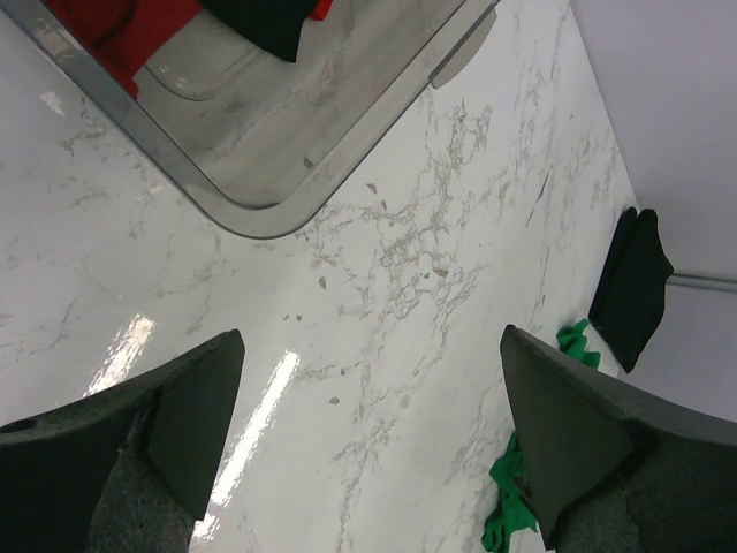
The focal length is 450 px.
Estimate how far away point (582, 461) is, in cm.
9.1
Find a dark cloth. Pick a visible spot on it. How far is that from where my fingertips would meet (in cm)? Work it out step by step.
Where the fingertips would meet: pixel (369, 335), depth ≈ 14.9 cm
Dark cloth: pixel (628, 308), depth ≈ 81.4 cm
Forward = object depth - fingertip depth = 81.4 - 14.9 = 66.5 cm
Right of the fingertips ≈ 46.3 cm
Down from the fingertips ≈ 3.5 cm
Distance = sqrt(forward^2 + right^2 + down^2) = sqrt(66.5^2 + 46.3^2 + 3.5^2) = 81.1 cm
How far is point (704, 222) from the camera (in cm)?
80.5
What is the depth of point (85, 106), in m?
0.235
